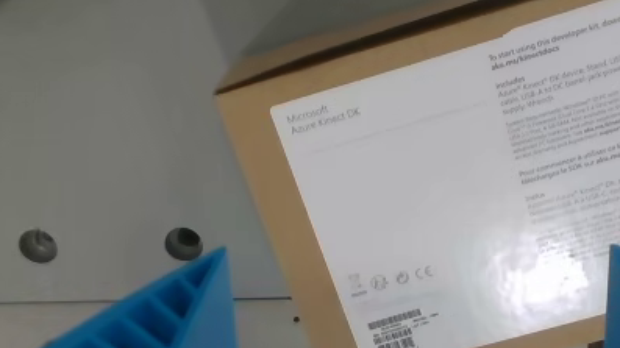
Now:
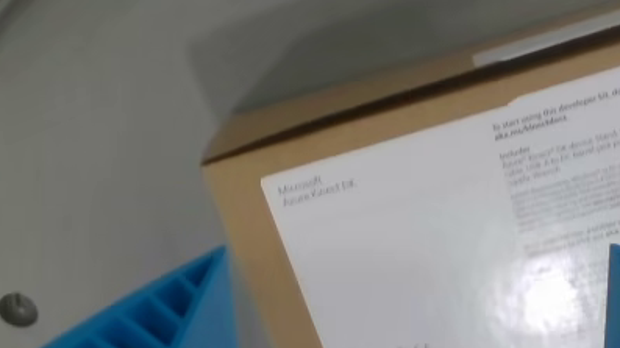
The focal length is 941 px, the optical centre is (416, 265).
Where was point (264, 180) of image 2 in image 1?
[274, 109]
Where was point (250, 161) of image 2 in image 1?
[260, 90]
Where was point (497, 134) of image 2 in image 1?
[493, 65]
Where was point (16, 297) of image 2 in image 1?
[36, 234]
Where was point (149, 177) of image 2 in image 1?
[163, 116]
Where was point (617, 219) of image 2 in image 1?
[607, 146]
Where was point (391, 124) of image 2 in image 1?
[393, 54]
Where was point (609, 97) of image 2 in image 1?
[599, 28]
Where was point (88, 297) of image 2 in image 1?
[105, 233]
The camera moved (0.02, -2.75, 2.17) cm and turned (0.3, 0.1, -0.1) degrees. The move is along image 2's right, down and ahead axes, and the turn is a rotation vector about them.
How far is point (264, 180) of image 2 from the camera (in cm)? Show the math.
Match in image 1: (274, 109)
Lens distortion: small
Corrected for the turn = (274, 109) rotated by (-0.3, -0.1, 0.1) degrees = (273, 114)
Parallax in y = 114 - 180 = -66 px
Pixels from centre = 114 - 265 = -151 px
Depth = (focal length · move down - pixels from centre · move ahead) / parallax = (941 · (-2.75) - (-151) · 2.17) / (-66) = (-2587.75 - (-327.67)) / (-66) = -2260.08 / (-66) = 34.2 cm
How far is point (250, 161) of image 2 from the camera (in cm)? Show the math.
Match in image 1: (260, 90)
Lens distortion: small
Corrected for the turn = (260, 90) rotated by (-0.3, -0.1, 0.1) degrees = (259, 95)
Parallax in y = 95 - 161 = -66 px
Pixels from centre = 95 - 265 = -170 px
Depth = (focal length · move down - pixels from centre · move ahead) / parallax = (941 · (-2.75) - (-170) · 2.17) / (-66) = (-2587.75 - (-368.9)) / (-66) = -2218.85 / (-66) = 33.6 cm
